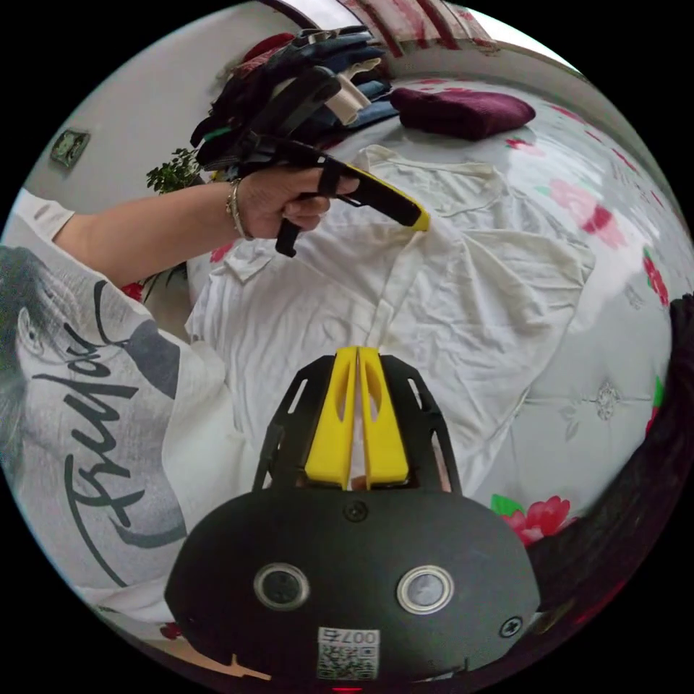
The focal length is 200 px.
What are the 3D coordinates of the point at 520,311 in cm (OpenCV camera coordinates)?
(18.2, -4.6, 16.8)

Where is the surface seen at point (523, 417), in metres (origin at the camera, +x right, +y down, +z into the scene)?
(0.173, 0.062, 0.151)

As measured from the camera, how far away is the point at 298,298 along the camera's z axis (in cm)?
29.4

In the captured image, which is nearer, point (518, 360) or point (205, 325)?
point (518, 360)

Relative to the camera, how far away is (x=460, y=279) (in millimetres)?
201

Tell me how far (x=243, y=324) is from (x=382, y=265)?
0.263 m

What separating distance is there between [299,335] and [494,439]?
264 mm

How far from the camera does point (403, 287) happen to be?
0.227 metres

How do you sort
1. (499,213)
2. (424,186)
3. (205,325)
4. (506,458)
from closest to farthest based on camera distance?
(506,458)
(499,213)
(424,186)
(205,325)

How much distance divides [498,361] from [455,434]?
83 mm

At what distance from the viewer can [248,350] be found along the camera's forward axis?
0.319 m

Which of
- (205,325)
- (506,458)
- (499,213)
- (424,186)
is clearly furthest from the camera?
(205,325)

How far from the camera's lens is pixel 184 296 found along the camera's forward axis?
63.56 inches

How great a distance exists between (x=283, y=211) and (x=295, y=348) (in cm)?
17.1

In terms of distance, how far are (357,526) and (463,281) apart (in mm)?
238

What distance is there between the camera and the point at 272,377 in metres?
0.280

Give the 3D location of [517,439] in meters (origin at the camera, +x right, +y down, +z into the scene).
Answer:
(0.166, 0.082, 0.149)

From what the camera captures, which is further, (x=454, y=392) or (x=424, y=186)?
(x=424, y=186)

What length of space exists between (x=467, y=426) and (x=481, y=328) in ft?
0.326

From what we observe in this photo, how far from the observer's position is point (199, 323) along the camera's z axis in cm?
44.0

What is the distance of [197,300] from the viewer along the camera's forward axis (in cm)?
47.7

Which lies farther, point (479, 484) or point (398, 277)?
point (398, 277)

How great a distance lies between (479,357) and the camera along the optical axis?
178mm
